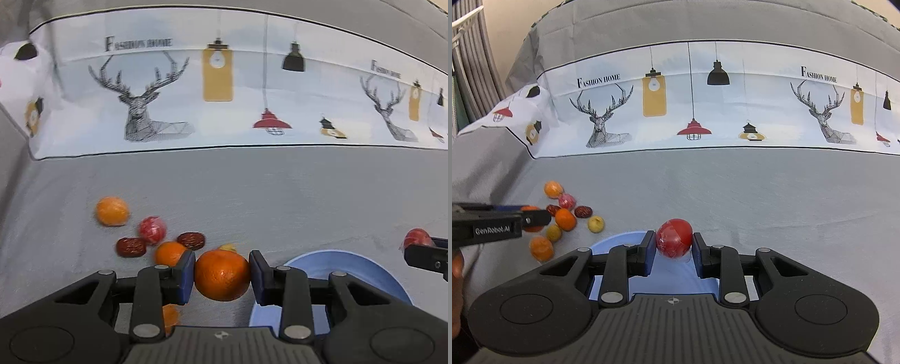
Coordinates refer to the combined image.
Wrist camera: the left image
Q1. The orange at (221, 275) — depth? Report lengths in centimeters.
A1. 12.9 centimetres

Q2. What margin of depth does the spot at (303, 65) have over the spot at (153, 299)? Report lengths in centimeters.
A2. 43.2 centimetres

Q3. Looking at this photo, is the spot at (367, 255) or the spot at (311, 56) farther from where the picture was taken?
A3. The spot at (311, 56)

